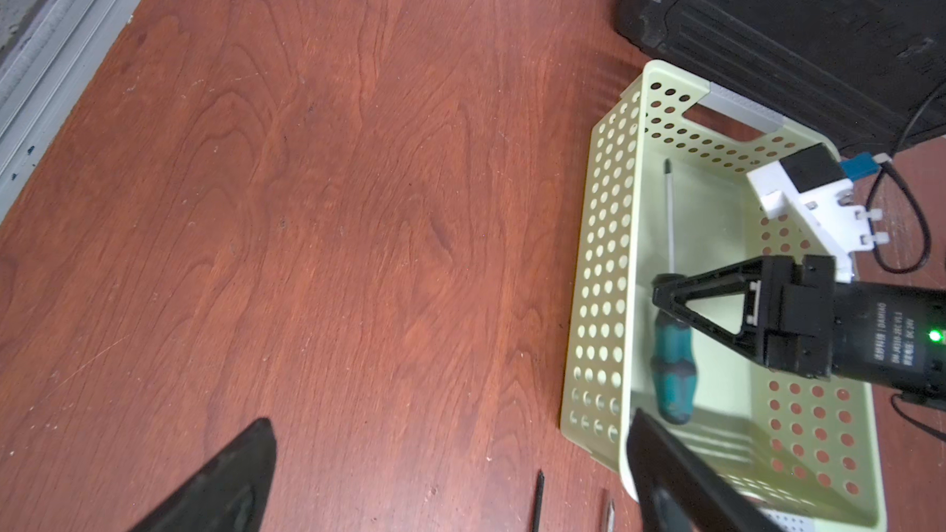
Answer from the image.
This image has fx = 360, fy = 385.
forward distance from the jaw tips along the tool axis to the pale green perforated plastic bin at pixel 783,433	12.7 cm
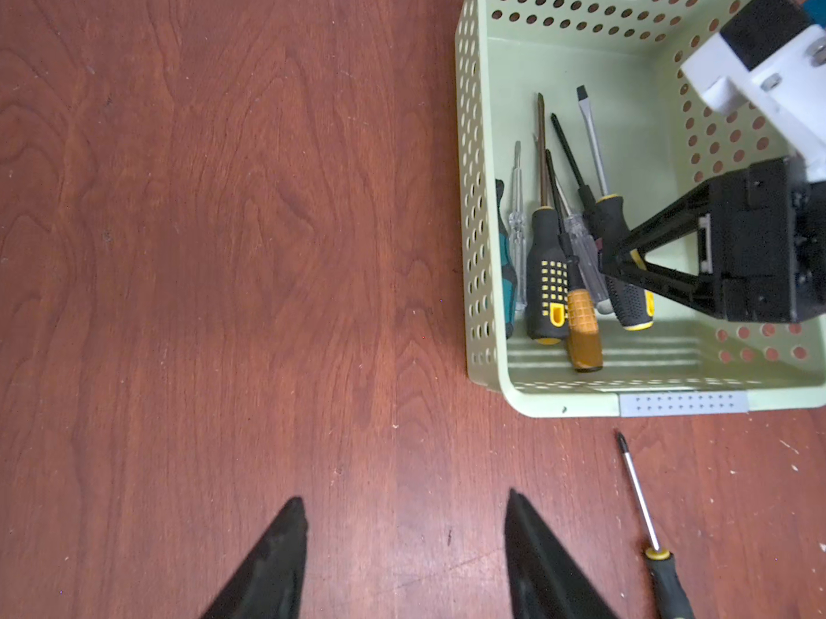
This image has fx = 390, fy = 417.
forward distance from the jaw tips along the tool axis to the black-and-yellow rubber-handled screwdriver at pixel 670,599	7.5 cm
